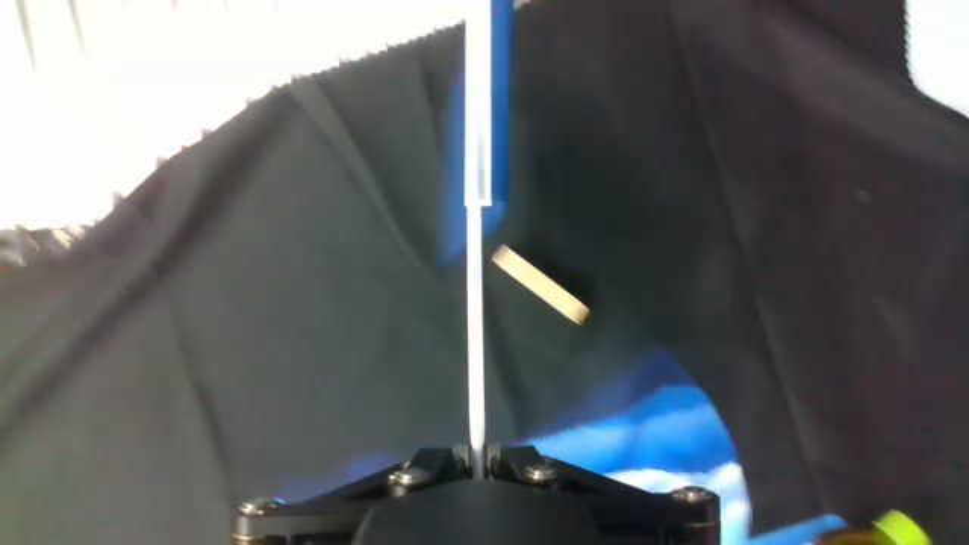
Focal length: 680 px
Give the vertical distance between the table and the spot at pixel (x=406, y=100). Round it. Around 0 in.
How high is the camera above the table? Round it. Around 21 in.
